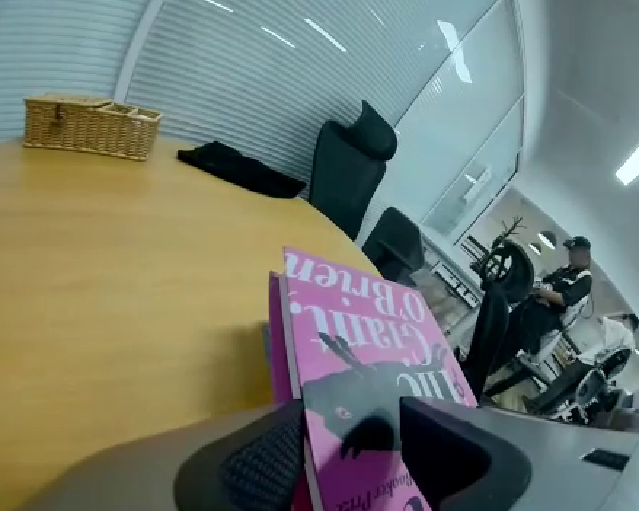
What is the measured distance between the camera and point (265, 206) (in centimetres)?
50.5

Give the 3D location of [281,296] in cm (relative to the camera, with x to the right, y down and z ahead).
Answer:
(-2.0, 2.1, 11.4)

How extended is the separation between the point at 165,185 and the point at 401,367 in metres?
0.464

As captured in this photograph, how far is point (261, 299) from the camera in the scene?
0.267 metres

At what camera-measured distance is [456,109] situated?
3.763 ft

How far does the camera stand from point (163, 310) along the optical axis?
0.620 ft

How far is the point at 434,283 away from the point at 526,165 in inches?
101.98

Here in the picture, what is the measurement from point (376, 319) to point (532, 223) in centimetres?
432.9

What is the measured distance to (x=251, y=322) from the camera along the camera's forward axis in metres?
0.230

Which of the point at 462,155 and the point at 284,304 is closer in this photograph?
the point at 284,304

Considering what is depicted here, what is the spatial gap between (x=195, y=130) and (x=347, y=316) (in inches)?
31.14

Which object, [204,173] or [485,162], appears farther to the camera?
[485,162]

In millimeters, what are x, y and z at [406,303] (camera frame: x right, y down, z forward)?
(58, 31, 136)

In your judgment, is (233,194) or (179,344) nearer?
(179,344)

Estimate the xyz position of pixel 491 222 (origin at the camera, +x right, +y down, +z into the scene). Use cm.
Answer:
(295.1, -70.1, 319.7)

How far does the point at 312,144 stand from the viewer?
2.959 ft

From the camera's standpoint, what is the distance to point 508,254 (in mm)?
537

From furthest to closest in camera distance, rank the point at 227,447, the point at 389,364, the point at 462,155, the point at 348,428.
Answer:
the point at 462,155 → the point at 389,364 → the point at 348,428 → the point at 227,447

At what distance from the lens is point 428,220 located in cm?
204.8

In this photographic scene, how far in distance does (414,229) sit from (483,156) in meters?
1.504

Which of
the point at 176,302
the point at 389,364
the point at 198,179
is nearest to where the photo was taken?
the point at 389,364

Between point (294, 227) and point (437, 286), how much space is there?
3529mm

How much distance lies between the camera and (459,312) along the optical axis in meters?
2.945
